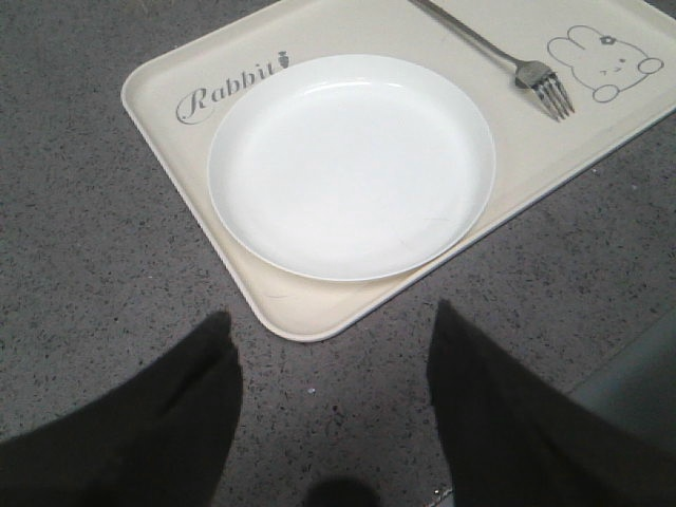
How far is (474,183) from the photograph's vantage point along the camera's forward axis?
32.8 centimetres

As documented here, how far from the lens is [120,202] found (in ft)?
1.16

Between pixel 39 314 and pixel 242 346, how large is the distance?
0.416ft

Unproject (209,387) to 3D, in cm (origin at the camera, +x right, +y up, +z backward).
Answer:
(-2.3, -2.8, -9.4)

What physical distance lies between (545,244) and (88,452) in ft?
0.97

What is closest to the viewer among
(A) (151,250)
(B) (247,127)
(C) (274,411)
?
(C) (274,411)

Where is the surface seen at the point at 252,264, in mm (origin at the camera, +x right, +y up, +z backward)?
(-53, -21, -317)

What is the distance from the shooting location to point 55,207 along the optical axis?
353 millimetres

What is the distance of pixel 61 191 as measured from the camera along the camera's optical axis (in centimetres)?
36.0

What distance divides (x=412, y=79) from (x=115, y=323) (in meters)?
0.26

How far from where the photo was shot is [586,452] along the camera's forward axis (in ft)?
0.22

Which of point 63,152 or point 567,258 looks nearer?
point 567,258

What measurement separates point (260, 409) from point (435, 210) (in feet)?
0.52

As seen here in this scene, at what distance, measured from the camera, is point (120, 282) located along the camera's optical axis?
319mm

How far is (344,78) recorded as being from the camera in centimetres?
38.4

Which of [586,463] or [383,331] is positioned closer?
[586,463]

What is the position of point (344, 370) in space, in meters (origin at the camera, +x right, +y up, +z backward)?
(0.003, -0.076, -0.282)

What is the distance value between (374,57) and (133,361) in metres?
0.26

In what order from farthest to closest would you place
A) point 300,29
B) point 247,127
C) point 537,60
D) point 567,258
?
point 300,29
point 537,60
point 247,127
point 567,258

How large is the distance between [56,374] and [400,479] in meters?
0.20

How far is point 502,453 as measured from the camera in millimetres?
82

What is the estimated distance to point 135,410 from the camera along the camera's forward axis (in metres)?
0.08

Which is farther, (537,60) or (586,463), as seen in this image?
(537,60)
